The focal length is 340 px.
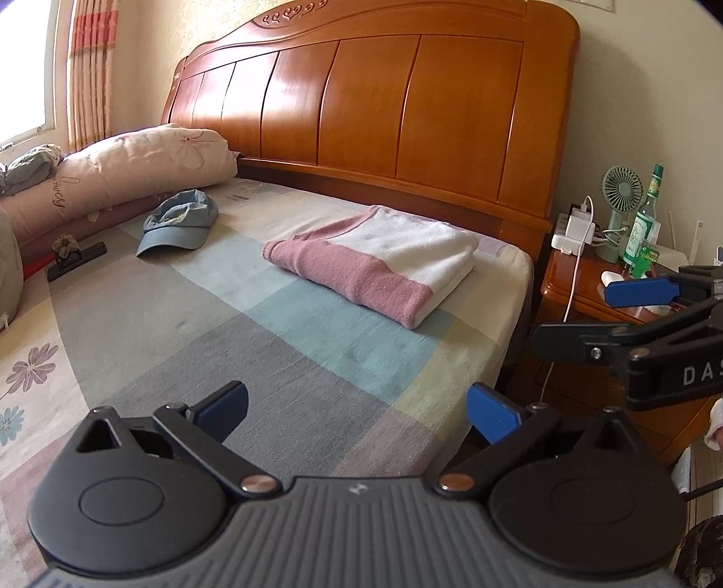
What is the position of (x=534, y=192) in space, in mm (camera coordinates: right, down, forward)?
(355, -229, 588)

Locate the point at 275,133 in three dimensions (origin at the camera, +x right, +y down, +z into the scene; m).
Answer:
(-0.260, -0.541, 0.940)

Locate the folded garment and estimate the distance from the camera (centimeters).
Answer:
[380,258], 45.7 centimeters

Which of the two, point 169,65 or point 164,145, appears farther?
point 169,65

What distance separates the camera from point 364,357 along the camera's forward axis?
1.227 feet

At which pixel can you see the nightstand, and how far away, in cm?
[583, 285], 47.9 cm

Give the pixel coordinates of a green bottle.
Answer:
(644, 222)

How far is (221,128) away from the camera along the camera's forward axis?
1078 mm

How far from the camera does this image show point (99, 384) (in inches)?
11.91

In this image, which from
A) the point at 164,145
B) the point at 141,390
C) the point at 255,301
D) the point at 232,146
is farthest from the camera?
the point at 232,146

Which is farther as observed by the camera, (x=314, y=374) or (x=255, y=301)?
(x=255, y=301)

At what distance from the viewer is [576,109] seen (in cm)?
55.2

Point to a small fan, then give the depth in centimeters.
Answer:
(622, 199), 51.4 centimeters

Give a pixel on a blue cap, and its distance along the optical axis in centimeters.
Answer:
(179, 224), 60.4 centimeters

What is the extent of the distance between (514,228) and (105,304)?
78.3cm

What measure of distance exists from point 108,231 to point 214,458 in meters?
0.900

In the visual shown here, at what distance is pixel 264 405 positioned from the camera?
1.020ft

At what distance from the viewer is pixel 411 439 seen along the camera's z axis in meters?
0.291

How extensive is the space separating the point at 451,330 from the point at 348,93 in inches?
27.56

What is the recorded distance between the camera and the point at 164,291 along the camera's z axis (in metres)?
0.471

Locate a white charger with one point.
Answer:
(579, 226)

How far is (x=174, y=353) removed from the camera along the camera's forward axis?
35.8 centimetres

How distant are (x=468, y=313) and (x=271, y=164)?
0.811 metres
